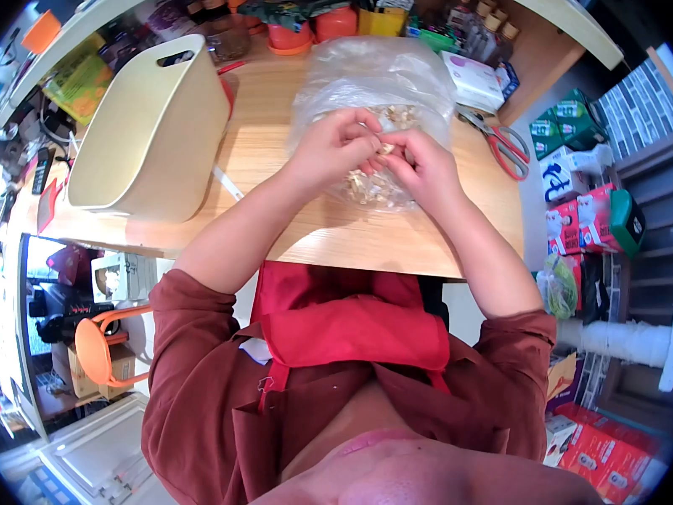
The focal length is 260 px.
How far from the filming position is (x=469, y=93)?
1.050ft

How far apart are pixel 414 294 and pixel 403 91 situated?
0.44m

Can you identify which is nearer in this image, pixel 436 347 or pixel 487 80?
pixel 436 347

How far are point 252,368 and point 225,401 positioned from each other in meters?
0.05

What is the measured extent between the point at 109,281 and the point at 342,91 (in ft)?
4.64

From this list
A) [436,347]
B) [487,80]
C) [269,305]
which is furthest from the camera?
[269,305]

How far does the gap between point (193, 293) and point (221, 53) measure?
0.44 meters

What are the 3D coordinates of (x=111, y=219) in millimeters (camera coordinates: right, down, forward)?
(-406, -62, 330)

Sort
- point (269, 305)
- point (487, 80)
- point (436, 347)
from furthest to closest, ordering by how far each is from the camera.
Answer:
1. point (269, 305)
2. point (487, 80)
3. point (436, 347)

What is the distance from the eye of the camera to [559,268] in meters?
0.84

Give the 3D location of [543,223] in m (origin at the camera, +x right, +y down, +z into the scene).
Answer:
(1.216, -0.179, 1.144)

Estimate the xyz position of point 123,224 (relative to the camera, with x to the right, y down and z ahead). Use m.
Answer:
(-0.371, -0.051, 0.335)

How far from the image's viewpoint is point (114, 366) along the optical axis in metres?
0.75

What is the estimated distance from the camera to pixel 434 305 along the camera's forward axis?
22.48 inches

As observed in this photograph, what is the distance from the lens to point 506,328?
0.27 metres

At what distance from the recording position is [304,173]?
244 millimetres

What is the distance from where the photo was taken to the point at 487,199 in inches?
13.58

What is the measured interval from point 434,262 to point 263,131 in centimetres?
31.3

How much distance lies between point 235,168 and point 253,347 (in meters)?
0.25

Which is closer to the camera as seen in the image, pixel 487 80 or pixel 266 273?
pixel 487 80

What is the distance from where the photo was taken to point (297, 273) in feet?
1.89

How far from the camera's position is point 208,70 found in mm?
244

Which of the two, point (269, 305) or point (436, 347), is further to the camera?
point (269, 305)
